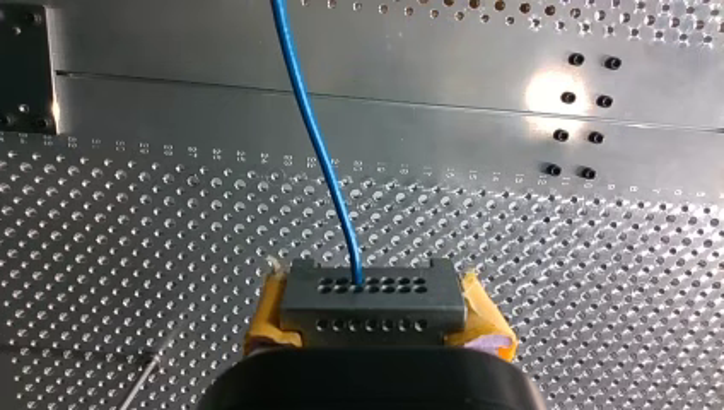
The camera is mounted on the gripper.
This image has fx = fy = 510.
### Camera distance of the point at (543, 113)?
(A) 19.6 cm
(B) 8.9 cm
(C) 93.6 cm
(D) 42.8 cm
(D)

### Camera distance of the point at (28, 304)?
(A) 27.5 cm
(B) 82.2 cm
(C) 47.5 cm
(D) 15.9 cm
(C)

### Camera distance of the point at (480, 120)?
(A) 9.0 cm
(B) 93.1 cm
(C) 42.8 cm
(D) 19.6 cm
(C)

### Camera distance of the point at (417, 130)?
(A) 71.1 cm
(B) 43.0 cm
(B)

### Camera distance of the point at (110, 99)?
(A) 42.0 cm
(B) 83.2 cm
(A)

